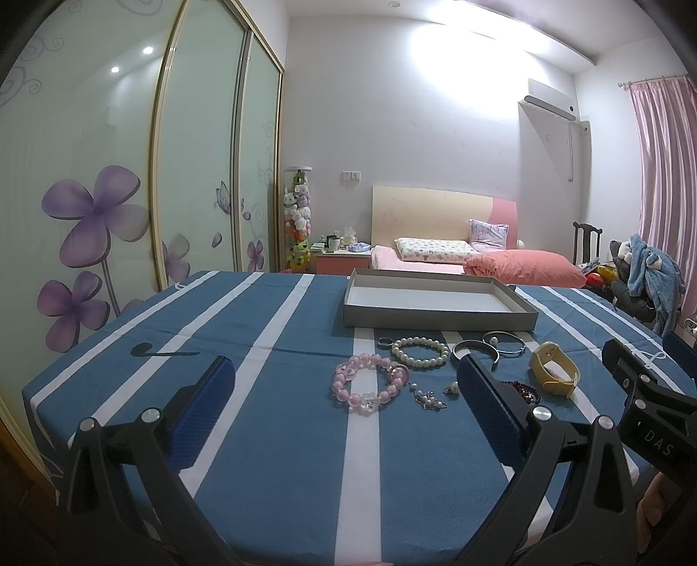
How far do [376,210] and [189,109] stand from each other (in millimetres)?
1732

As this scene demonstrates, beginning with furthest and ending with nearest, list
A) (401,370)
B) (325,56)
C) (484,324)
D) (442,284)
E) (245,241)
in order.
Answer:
(325,56) → (245,241) → (442,284) → (484,324) → (401,370)

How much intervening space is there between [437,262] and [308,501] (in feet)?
6.47

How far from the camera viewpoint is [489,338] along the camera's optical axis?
35.5cm

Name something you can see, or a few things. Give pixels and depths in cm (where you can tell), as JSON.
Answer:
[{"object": "grey tray", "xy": [436, 320], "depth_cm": 37.5}, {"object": "blue striped tablecloth", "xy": [262, 392], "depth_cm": 24.8}, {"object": "pink bead bracelet", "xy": [370, 383]}, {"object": "pearl bracelet", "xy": [419, 352]}]

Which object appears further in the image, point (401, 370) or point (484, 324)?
point (484, 324)

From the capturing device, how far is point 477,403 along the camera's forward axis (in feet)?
0.28

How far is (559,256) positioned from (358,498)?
5.808ft

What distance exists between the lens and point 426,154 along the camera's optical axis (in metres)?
2.19

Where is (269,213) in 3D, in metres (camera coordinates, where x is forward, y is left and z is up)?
(2.226, 0.682, 0.619)

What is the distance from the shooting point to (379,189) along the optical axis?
88.96 inches

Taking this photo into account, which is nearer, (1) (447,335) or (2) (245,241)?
(1) (447,335)

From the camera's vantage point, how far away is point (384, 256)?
2.07 meters

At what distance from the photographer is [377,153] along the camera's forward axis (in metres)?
2.21

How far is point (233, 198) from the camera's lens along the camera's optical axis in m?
1.52

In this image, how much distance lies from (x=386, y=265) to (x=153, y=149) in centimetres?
156.3

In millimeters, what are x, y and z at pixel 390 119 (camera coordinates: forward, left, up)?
(2106, -397, 1513)

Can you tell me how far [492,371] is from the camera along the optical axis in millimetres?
280
